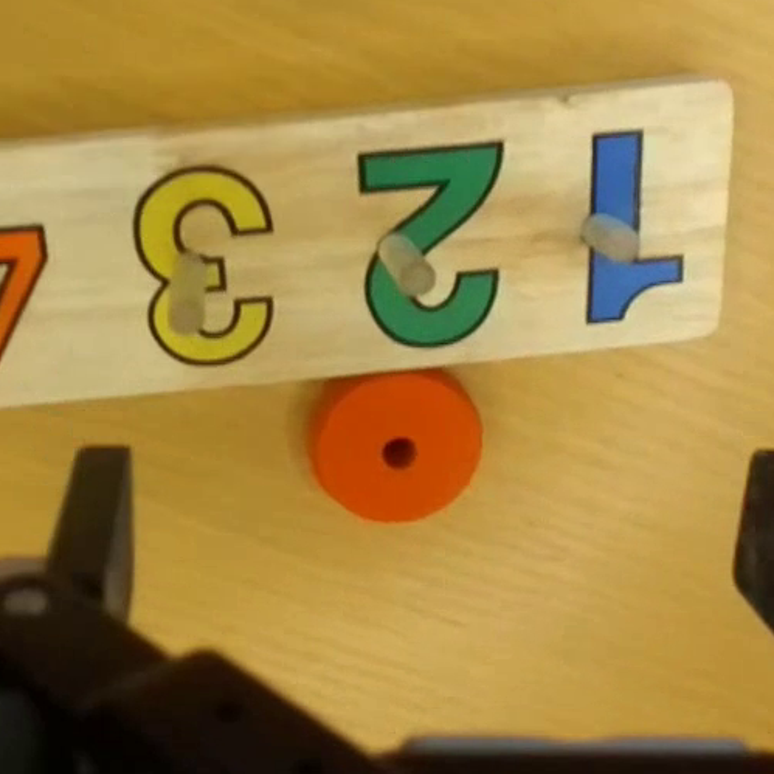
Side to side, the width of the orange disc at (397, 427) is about 0.036 m.
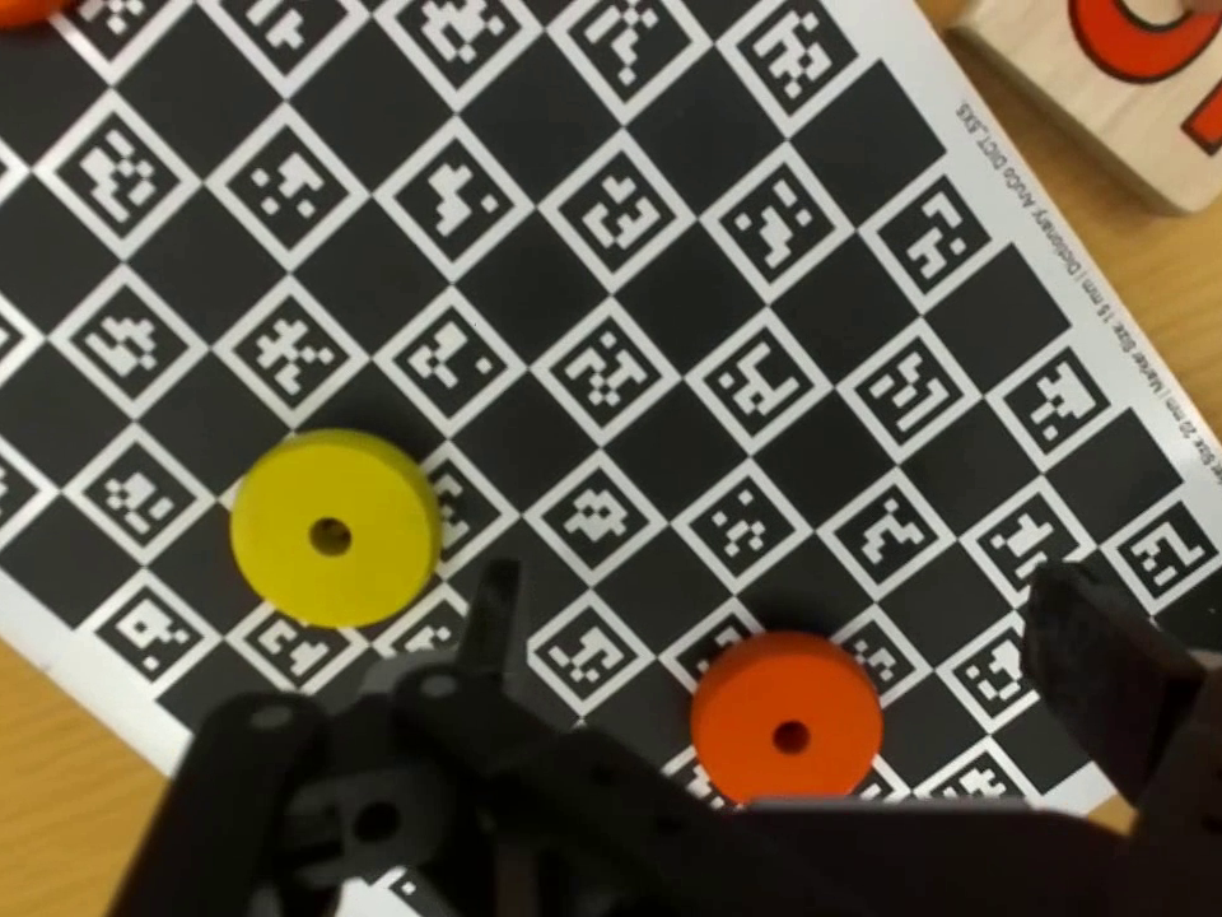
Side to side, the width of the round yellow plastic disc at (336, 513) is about 0.037 m.
